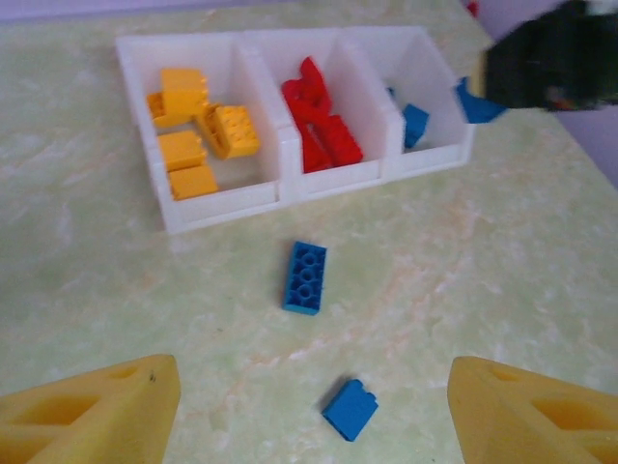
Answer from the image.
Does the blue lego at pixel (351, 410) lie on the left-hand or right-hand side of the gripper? right
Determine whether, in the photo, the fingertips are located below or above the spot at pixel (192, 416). above
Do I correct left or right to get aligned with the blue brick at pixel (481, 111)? right
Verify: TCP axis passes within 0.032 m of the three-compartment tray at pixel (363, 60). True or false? false
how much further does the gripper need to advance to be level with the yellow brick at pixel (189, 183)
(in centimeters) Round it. 26 cm
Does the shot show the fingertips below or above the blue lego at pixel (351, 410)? above
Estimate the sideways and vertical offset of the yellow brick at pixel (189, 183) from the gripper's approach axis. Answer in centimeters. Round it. 12 cm left and 6 cm down
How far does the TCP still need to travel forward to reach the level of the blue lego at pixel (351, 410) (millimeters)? 138 mm
